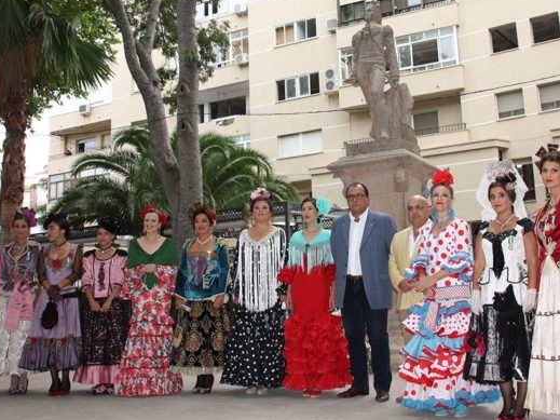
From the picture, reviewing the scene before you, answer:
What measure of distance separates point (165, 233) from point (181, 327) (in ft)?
40.0

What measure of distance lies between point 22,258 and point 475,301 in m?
5.19

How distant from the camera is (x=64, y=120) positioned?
40.1 meters

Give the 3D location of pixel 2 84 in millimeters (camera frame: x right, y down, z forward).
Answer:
(-3986, -1809, 9775)

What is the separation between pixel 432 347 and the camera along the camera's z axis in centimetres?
511

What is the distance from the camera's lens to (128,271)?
7115 millimetres

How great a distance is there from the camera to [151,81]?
14157mm

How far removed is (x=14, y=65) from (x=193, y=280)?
5019 mm

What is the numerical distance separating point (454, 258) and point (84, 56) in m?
7.63

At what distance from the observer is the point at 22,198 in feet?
31.8

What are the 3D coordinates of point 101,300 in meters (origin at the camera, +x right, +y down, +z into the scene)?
(-1.92, 0.98, 7.34)

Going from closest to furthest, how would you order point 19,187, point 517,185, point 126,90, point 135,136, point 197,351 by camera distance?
point 517,185
point 197,351
point 19,187
point 135,136
point 126,90

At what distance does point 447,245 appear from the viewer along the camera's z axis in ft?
17.2

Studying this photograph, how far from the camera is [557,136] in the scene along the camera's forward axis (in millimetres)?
23614

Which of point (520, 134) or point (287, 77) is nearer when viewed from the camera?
point (520, 134)

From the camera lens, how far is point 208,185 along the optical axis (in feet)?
67.7

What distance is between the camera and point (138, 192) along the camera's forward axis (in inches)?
797

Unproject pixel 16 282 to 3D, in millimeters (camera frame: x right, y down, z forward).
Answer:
(-2951, 810, 7671)

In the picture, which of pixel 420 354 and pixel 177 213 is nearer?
pixel 420 354

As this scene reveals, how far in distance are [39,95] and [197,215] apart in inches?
303

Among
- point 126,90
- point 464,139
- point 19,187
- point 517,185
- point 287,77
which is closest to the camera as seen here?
point 517,185

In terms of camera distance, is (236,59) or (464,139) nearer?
(464,139)

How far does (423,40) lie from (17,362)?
22.8 meters
